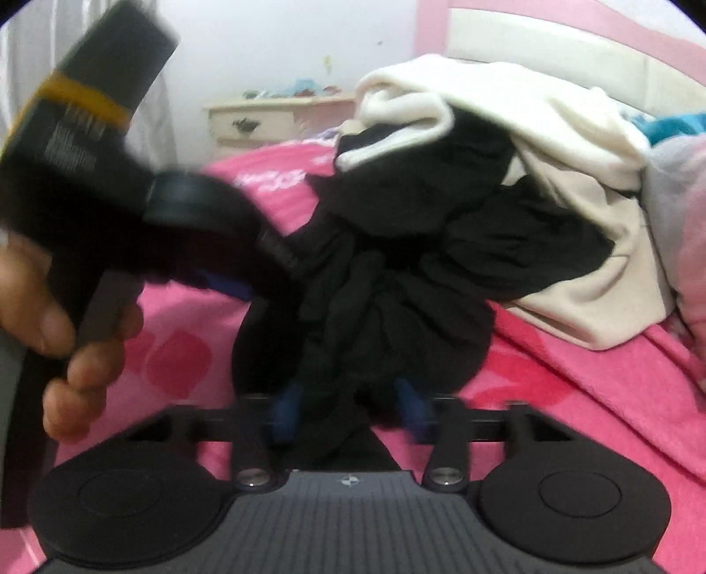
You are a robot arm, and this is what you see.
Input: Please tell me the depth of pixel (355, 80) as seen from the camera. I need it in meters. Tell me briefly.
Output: From the viewpoint of this photo, pixel (355, 80) is 1.07 meters away.
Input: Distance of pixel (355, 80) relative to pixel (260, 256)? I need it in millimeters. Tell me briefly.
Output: Between pixel (260, 256) and pixel (355, 80), the distance is 1280 millimeters.
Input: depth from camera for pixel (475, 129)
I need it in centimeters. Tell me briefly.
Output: The distance from the camera to pixel (475, 129) is 25 centimeters.
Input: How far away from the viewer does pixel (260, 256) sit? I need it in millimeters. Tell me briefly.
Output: From the viewpoint of this photo, pixel (260, 256) is 115 millimeters away.
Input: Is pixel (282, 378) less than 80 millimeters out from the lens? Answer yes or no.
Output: no
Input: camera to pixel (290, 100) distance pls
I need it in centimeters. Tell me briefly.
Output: From the lens, pixel (290, 100) is about 82 centimeters away.
